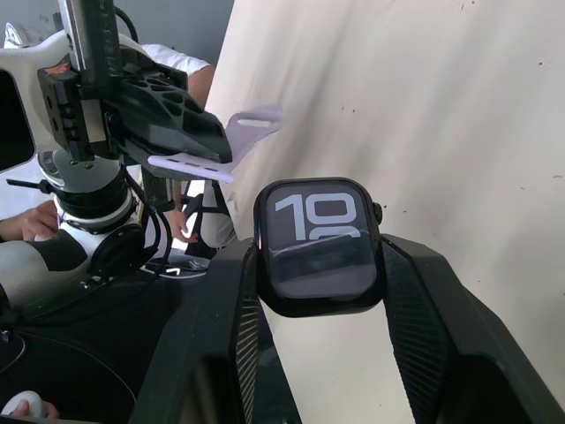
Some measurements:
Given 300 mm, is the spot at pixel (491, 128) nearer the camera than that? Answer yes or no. yes
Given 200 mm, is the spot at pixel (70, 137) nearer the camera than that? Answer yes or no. yes
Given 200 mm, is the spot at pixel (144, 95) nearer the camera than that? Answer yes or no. yes
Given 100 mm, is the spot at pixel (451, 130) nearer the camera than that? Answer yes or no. no
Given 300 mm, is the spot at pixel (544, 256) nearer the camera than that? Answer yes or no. yes
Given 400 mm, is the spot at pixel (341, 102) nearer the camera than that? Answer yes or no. yes
